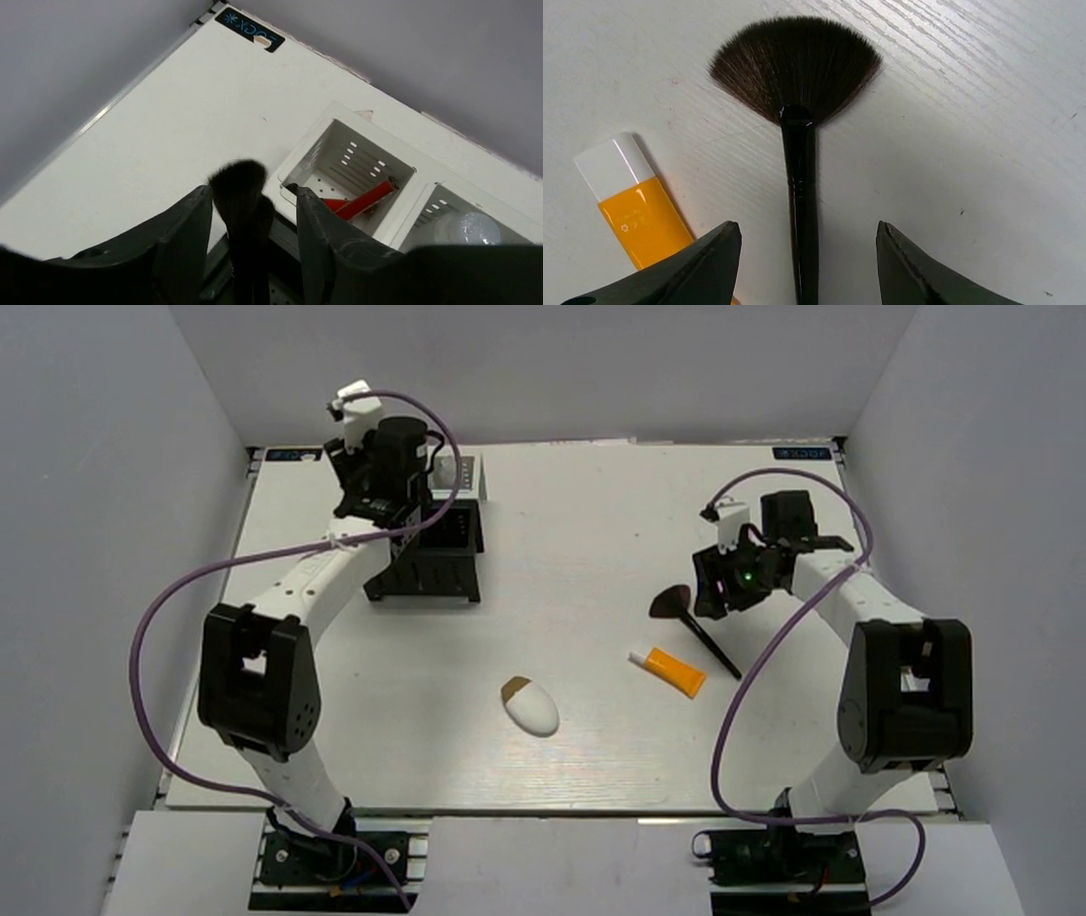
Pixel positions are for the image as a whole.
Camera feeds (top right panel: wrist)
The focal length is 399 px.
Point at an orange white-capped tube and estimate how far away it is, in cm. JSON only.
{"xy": [641, 213], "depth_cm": 20.5}
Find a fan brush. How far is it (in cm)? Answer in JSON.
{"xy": [801, 191], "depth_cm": 19.6}
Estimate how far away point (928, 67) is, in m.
0.181
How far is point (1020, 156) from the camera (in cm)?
18.5
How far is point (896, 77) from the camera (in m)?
0.184
